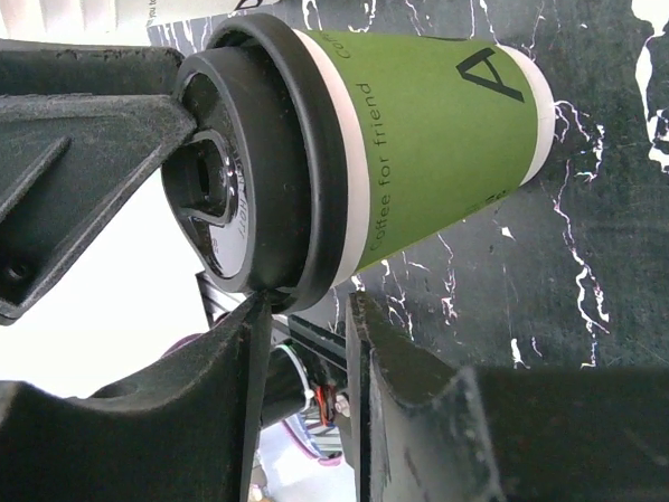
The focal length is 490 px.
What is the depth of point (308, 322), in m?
0.432
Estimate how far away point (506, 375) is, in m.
0.035
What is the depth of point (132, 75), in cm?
17.5
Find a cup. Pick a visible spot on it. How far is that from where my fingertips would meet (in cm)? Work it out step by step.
Where the fingertips would meet: pixel (305, 302), depth ≈ 14.9 cm
Cup: pixel (423, 111), depth ≈ 13.6 cm
Ahead = object depth - fingertip depth = 13.6 - 14.9 = -1.3 cm
Right of the fingertips ≈ 3.4 cm
Down from the fingertips ≈ -5.5 cm
Distance = sqrt(ahead^2 + right^2 + down^2) = sqrt((-1.3)^2 + 3.4^2 + (-5.5)^2) = 6.6 cm
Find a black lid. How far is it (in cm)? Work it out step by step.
Pixel: (252, 92)
Edges: (254, 15), (254, 290)
Size in the image = 290 - 15 = 275 px
Physical size ≈ 7.3 cm
Depth = focal length * physical size / size in the image = 490 * 7.3 / 275 = 13.0 cm
